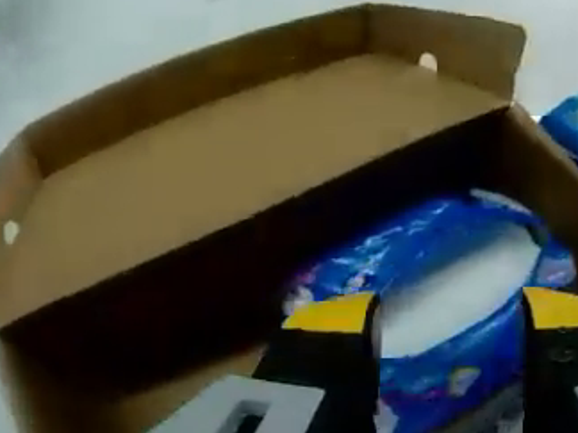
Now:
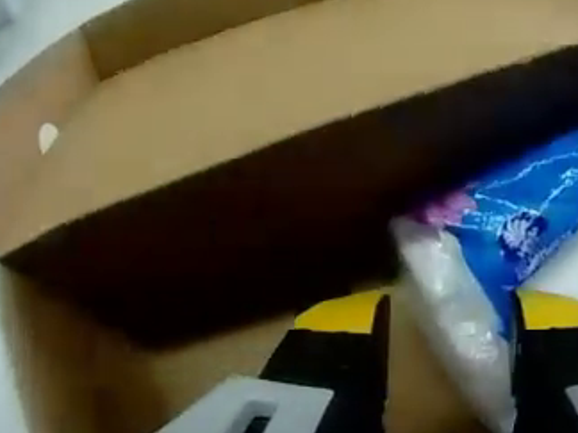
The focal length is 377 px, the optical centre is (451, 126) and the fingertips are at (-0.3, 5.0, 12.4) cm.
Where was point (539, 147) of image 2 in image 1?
[392, 221]
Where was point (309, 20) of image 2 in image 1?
[209, 118]
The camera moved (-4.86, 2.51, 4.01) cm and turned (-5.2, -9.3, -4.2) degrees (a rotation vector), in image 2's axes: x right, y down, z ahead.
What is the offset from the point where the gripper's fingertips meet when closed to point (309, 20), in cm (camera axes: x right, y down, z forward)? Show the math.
Match in image 1: (209, 118)
Lens distortion: too large to triangulate
Estimated depth ≈ 17.2 cm
Right of the camera ≈ -7.0 cm
Down from the camera ≈ -5.3 cm
From the fingertips = (right, down, depth) - fingertips = (-7.0, -5.3, 17.2) - (-0.3, 5.0, 12.4) = (-6.7, -10.3, 4.8) cm
Between the fingers? no
